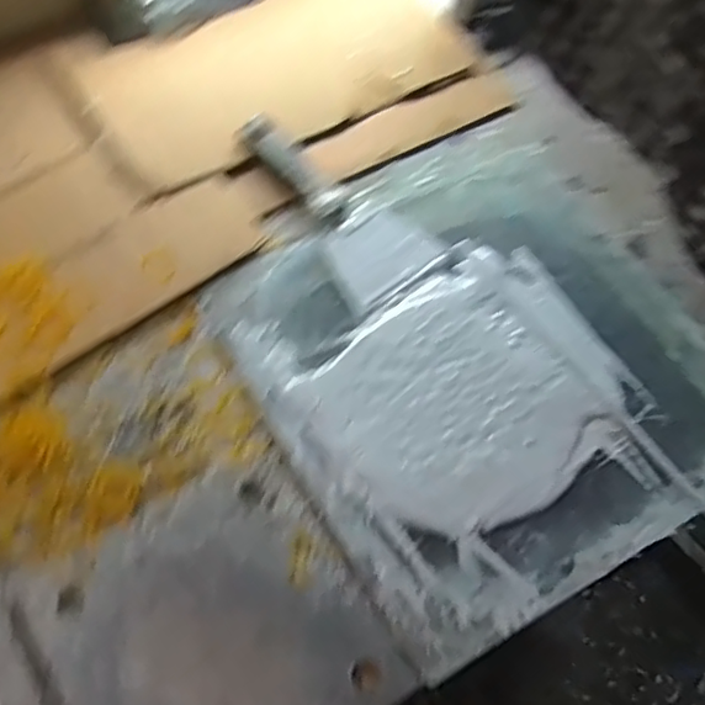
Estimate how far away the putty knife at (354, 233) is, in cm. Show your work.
Edge pixels: (256, 115), (384, 303)
Physical size across the view ~ 19.8 cm
Size in the image = sqrt((384 - 256)**2 + (303 - 115)**2) = 227 px
Focal length ~ 730 px
Depth = focal length * physical size / size in the image = 730 * 19.8 / 227 = 63.7 cm
